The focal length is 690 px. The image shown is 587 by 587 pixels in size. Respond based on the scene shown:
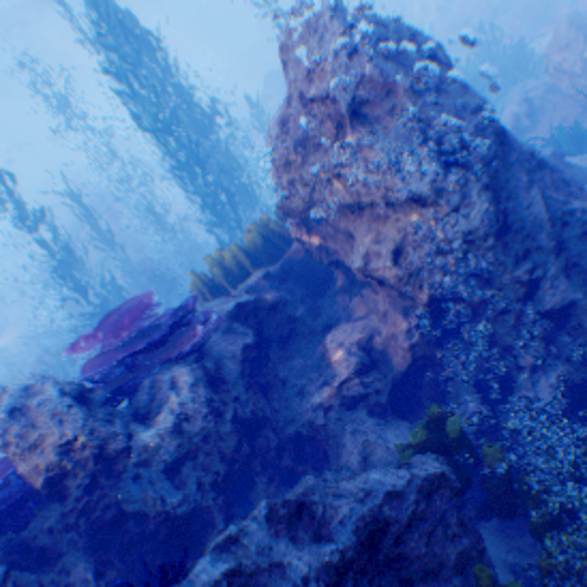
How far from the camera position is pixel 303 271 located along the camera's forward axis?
8391mm

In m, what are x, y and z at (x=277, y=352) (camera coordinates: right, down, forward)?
(-0.16, 0.69, 7.43)

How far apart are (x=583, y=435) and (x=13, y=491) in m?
4.92

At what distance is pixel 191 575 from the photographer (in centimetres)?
385

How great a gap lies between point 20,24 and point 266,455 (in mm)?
39098

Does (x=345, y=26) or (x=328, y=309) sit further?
(x=328, y=309)

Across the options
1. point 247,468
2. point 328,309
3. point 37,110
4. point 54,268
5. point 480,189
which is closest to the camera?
point 480,189

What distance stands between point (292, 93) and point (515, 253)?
8.20ft

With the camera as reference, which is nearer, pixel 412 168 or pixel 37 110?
pixel 412 168

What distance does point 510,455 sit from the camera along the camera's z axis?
19.4 ft

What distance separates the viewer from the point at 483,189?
6018 millimetres

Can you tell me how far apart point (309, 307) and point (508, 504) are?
352cm

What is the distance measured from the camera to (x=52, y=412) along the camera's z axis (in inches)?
223

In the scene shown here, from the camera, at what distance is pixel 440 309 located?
266 inches

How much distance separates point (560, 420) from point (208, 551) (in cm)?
364

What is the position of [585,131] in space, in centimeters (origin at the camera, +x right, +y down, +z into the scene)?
(667, -351, 1606)

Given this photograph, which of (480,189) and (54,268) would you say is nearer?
(480,189)

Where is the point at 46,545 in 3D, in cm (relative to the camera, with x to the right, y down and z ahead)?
(-205, 212, 553)

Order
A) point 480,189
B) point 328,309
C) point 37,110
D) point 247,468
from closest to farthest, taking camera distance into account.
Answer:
point 480,189 < point 247,468 < point 328,309 < point 37,110

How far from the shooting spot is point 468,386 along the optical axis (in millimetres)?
6631

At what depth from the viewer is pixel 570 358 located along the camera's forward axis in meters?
6.28

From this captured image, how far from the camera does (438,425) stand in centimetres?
551

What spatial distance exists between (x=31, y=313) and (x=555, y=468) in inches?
1190
